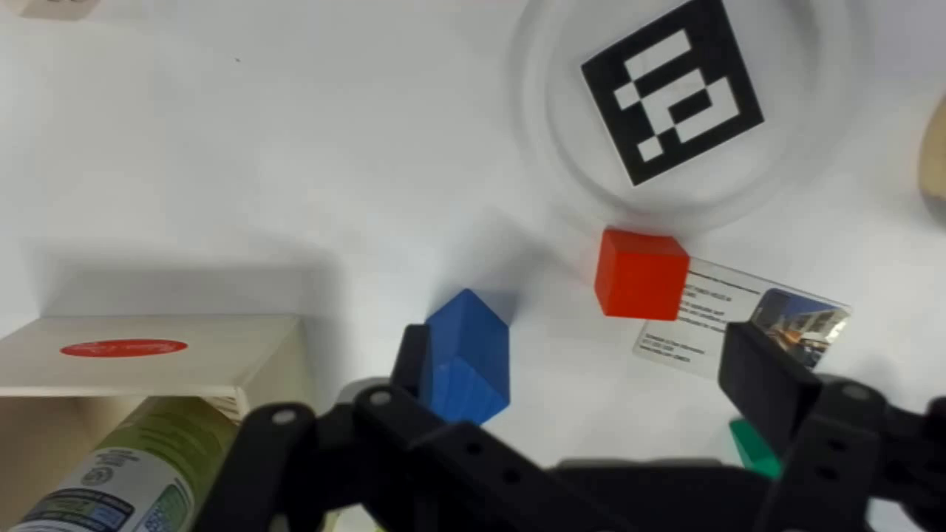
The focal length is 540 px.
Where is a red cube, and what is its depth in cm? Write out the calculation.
Pixel: (641, 278)
Edge pixels: (597, 269), (684, 283)
Size in pixels = √((684 - 597)² + (283 - 269)²) = 88 px
True size ≈ 3.6 cm
Depth = focal length · true size / size in pixels = 540 · 3.6 / 88 = 22.1 cm
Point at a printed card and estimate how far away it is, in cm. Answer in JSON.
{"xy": [698, 314], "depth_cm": 25.0}
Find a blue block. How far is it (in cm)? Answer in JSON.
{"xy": [468, 355], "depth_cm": 20.8}
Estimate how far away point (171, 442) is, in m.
0.241
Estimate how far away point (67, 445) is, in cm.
29.9
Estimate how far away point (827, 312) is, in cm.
24.6
